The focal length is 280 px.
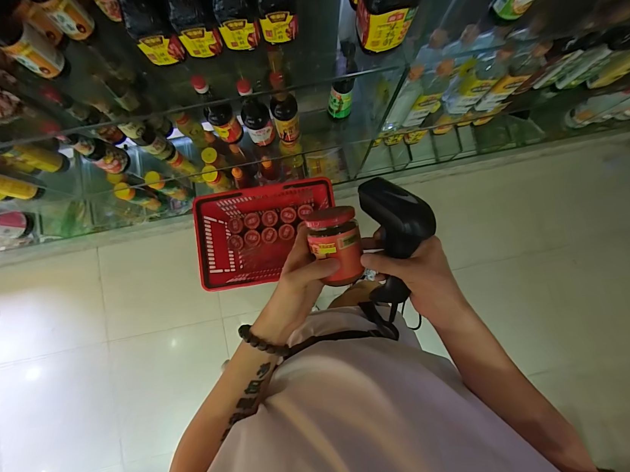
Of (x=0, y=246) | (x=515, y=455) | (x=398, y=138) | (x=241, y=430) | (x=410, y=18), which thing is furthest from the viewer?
(x=0, y=246)

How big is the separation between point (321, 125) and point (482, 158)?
90.7cm

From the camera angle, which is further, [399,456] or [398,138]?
[398,138]

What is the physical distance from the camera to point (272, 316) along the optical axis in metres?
0.331

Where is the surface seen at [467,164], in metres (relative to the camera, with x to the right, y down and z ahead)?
(0.865, -0.408, 1.596)

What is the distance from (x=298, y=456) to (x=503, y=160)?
166.0 cm

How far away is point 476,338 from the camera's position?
32.7 centimetres

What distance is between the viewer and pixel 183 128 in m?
1.042

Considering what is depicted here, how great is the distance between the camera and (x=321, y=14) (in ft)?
2.794

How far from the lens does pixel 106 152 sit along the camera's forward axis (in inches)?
29.48

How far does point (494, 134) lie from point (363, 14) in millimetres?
1248

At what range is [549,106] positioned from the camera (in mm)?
1224

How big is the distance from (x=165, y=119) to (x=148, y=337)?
1.471 meters

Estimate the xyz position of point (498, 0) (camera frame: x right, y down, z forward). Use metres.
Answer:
(0.320, -0.414, 0.491)

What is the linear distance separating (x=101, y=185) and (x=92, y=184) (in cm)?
4.6

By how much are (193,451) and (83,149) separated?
2.410 ft

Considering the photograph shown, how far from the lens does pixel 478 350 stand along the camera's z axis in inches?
13.04

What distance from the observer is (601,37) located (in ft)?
2.153

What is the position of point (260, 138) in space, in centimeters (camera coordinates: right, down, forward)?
(-14.7, -26.6, 76.1)

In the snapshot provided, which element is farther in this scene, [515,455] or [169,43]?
[169,43]

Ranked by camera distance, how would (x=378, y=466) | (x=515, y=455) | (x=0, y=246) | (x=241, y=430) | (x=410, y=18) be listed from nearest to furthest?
1. (x=378, y=466)
2. (x=515, y=455)
3. (x=241, y=430)
4. (x=410, y=18)
5. (x=0, y=246)

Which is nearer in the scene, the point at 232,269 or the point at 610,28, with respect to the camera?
the point at 610,28

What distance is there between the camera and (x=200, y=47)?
1.596ft
